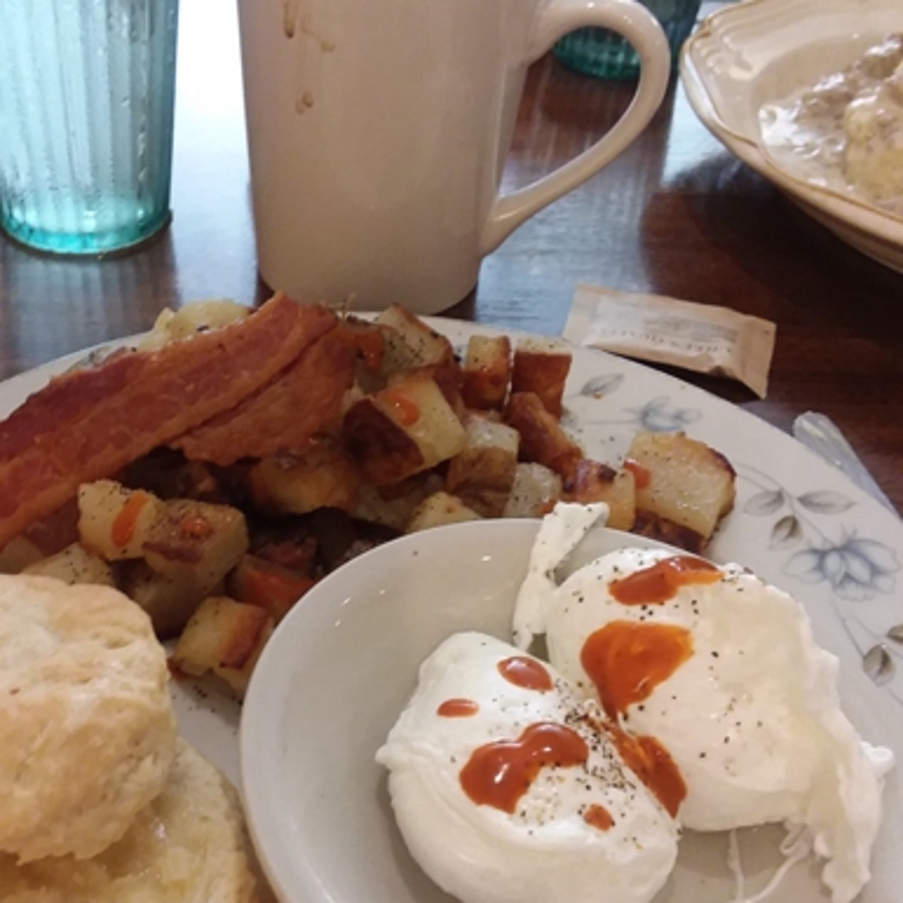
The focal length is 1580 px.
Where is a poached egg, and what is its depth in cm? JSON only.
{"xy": [723, 700], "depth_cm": 32.0}
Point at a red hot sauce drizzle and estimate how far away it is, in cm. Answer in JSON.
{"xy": [519, 763], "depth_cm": 30.9}
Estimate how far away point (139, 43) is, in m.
0.46
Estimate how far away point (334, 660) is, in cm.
34.0
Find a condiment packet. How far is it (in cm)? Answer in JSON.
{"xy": [674, 334], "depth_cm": 46.4}
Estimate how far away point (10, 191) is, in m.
0.49
